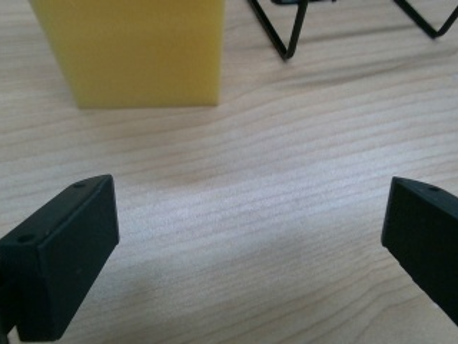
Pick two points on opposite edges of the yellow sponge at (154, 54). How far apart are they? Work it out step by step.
Actual span ≈ 6.7 cm
Edges: (55, 54), (221, 54)
Apparent span = 221 − 55 = 166 px
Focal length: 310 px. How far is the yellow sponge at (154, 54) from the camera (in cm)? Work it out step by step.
Distance from the camera = focal length × actual span / apparent span = 310 × 6.7 / 166 = 12.5 cm
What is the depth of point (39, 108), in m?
0.150
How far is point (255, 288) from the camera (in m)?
0.114
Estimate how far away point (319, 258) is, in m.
0.121
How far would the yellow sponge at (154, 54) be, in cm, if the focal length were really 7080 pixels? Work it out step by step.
Distance from the camera = focal length × actual span / apparent span = 7080 × 6.7 / 166 = 285.8 cm
